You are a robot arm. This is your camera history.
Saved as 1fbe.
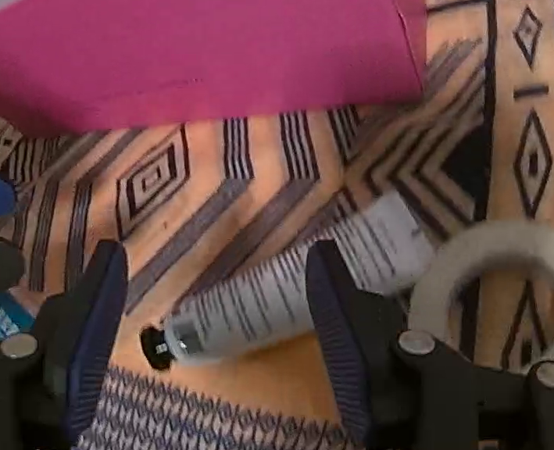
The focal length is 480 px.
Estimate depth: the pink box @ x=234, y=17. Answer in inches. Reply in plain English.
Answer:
That's 7 inches.
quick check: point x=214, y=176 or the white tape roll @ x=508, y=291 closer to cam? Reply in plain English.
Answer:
The white tape roll @ x=508, y=291 is nearer.
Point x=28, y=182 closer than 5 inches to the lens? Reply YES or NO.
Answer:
NO
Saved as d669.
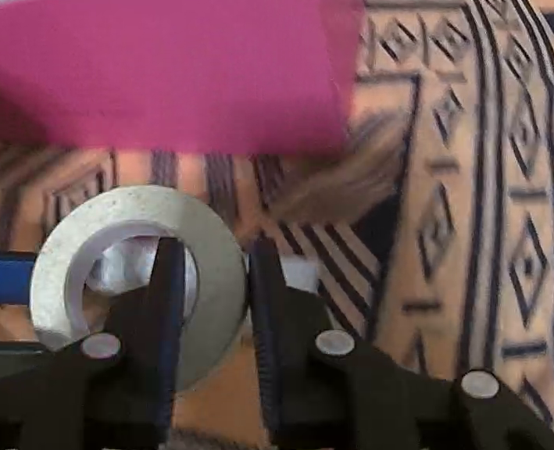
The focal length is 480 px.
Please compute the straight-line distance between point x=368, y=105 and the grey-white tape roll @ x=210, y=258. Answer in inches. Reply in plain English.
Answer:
~6 inches
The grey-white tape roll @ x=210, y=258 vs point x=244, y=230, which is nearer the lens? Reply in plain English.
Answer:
the grey-white tape roll @ x=210, y=258
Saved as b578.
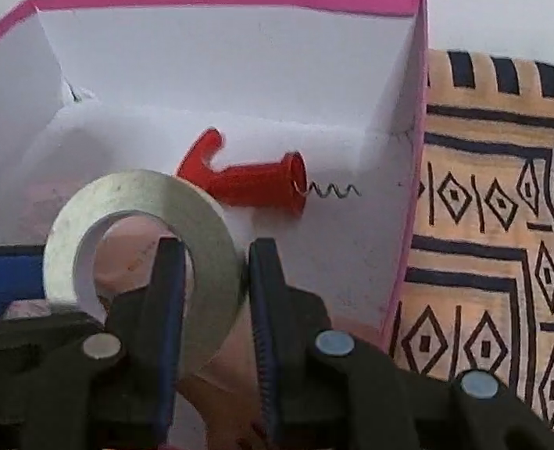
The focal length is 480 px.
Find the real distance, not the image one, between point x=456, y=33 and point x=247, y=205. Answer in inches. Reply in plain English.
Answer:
approx 7 inches
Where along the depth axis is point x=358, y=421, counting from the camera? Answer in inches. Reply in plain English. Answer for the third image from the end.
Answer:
Its depth is about 3 inches.
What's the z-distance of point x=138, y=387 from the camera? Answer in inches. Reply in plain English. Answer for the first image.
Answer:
It's roughly 7 inches from the lens.
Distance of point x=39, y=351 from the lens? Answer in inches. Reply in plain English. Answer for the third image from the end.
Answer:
Roughly 3 inches.
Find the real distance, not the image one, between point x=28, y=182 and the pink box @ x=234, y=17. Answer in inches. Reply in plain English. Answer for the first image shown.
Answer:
It's about 8 inches.
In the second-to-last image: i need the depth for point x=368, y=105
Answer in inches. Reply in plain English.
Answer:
Maybe 9 inches.
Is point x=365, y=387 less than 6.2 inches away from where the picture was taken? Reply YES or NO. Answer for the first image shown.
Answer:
YES
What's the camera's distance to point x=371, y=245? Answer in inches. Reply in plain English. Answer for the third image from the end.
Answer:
Approximately 6 inches.
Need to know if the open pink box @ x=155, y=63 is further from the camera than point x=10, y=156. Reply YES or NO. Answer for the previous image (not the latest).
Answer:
NO
